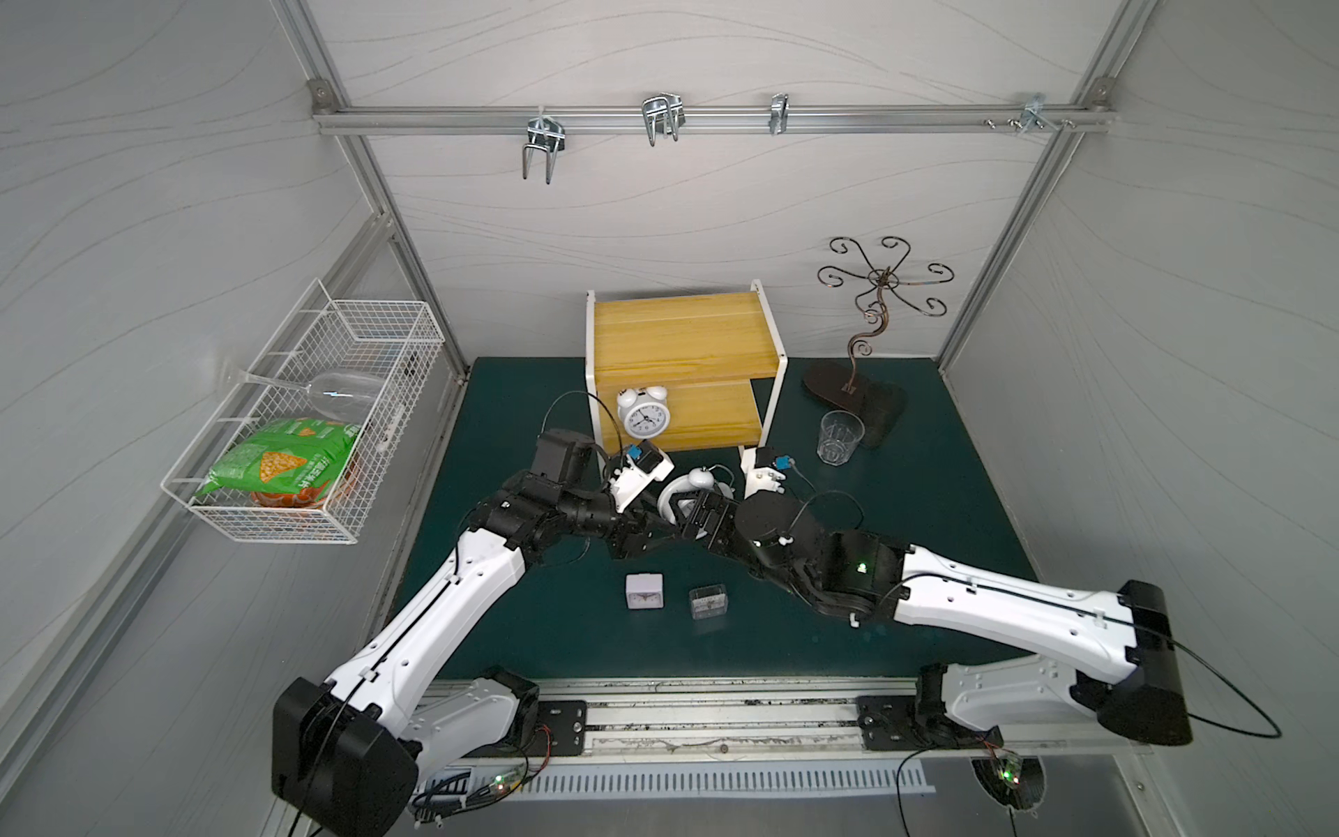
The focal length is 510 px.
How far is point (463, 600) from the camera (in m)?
0.470
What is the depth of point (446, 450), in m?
1.076
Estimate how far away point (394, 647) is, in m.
0.428
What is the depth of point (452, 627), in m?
0.458
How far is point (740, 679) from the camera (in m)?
0.815
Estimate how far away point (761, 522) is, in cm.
50.4
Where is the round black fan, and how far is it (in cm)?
(1019, 781), 72.7 cm
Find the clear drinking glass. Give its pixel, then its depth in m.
(840, 430), 1.062 m
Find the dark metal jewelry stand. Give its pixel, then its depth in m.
(879, 406), 1.006 m
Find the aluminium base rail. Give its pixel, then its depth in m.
(863, 720), 0.753 m
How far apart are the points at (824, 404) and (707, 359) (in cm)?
46.9
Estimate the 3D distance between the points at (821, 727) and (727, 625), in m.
0.198
